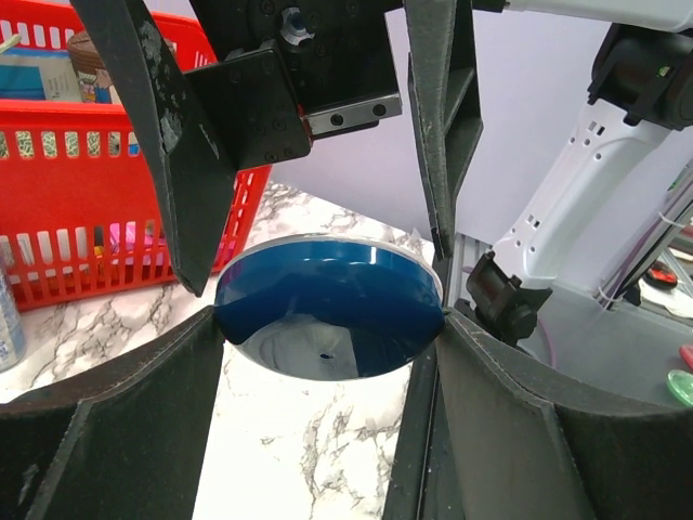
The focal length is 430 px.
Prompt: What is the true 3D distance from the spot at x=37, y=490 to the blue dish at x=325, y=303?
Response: 0.068 meters

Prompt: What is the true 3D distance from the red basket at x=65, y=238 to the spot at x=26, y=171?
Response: 0.079 meters

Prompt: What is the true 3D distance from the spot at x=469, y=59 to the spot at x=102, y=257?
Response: 0.415 meters

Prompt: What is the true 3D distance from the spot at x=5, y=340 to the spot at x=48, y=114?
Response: 0.203 meters

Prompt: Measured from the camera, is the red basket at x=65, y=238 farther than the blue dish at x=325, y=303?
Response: yes

